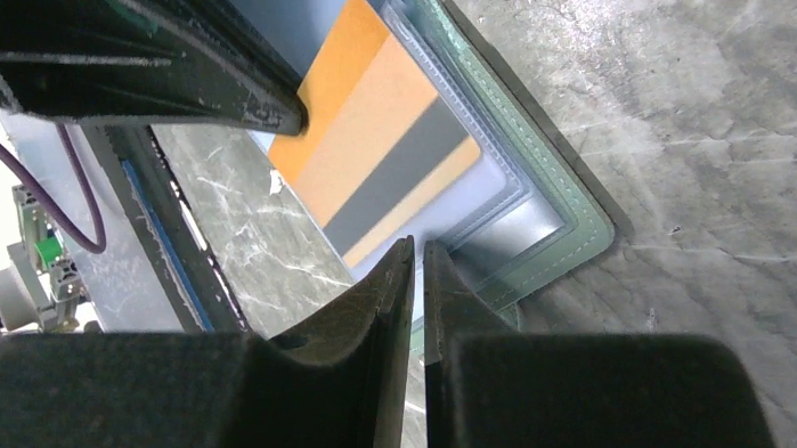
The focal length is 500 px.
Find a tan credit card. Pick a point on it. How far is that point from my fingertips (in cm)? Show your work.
Where the fingertips would meet: at (418, 249), depth: about 14.9 cm
Tan credit card: at (387, 148), depth: about 14.7 cm
Ahead = object depth - fingertip depth = 14.7 - 14.9 = -0.2 cm
Right of the fingertips: about -0.9 cm
Down from the fingertips: about -3.0 cm
Total distance = sqrt(ahead^2 + right^2 + down^2) = sqrt((-0.2)^2 + (-0.9)^2 + (-3.0)^2) = 3.1 cm
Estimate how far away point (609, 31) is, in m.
0.102
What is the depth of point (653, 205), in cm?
10.7
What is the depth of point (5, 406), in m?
0.030
